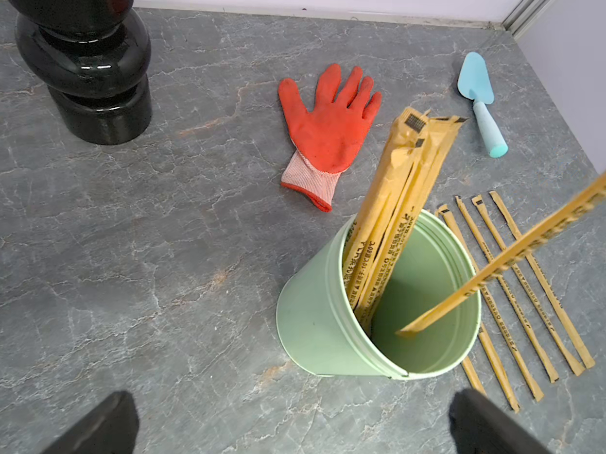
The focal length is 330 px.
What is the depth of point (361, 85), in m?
0.484
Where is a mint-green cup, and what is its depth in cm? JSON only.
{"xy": [327, 344], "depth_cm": 22.4}
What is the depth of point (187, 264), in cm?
32.9
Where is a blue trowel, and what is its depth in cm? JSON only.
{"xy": [476, 89], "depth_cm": 55.4}
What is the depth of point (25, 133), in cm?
33.4
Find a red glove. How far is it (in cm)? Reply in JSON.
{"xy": [327, 132], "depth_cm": 42.9}
